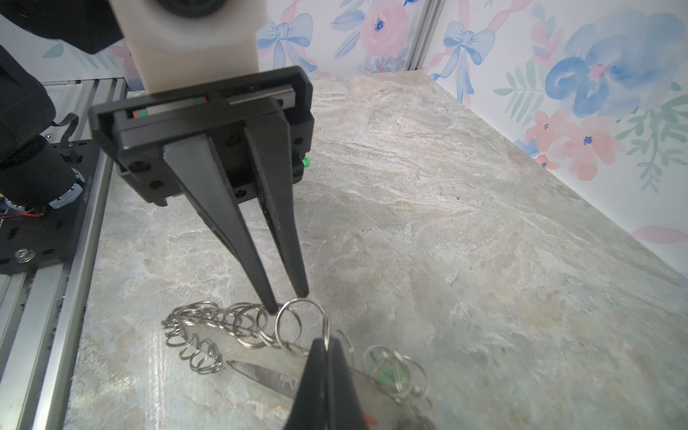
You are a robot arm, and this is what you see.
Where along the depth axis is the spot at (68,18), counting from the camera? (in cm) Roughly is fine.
around 13 centimeters

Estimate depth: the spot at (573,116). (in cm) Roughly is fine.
around 43 centimeters

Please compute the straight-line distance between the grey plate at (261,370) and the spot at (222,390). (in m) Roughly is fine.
around 0.03 meters

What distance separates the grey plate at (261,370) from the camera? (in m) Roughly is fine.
around 0.21 meters

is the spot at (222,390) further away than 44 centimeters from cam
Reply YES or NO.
NO

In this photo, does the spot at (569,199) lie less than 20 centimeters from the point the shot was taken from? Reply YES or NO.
NO

